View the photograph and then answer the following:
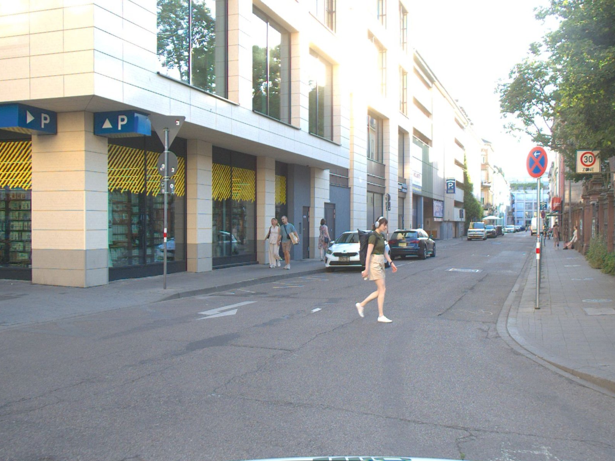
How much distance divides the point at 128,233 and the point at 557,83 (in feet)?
92.7

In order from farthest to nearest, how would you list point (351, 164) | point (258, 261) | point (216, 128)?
point (351, 164) > point (258, 261) > point (216, 128)

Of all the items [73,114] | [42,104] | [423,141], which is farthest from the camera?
[423,141]

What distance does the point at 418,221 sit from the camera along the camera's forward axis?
53914 millimetres

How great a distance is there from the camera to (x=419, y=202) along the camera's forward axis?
177 feet

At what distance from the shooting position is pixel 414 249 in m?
29.7

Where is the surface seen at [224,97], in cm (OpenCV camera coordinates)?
(-244, -373, 1830)

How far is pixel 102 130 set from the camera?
14.3 m

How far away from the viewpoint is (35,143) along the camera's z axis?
14561 mm

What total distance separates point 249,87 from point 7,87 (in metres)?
7.13

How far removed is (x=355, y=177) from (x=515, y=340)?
24.5m

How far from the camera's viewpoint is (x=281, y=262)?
72.4ft

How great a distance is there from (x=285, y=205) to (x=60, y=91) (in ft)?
45.2

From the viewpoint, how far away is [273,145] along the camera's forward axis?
66.5 feet

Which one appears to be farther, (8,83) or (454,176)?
(454,176)

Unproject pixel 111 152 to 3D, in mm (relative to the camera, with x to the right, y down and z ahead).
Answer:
(-4708, -1789, 15069)

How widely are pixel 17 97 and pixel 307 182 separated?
50.4 ft

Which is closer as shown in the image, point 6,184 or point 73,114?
point 73,114

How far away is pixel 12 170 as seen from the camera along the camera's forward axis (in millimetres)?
15300

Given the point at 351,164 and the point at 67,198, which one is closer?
the point at 67,198

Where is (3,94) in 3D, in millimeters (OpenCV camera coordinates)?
(-6330, -2697, 13148)

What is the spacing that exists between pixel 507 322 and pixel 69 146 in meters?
10.1

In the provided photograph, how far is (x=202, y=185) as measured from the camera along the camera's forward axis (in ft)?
61.4
